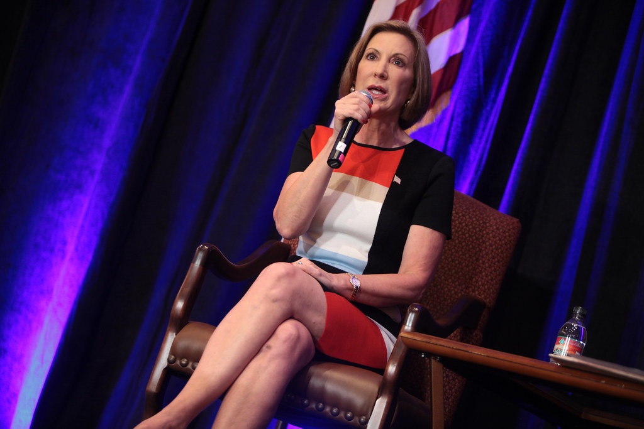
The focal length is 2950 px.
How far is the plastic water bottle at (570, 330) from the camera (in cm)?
587.4
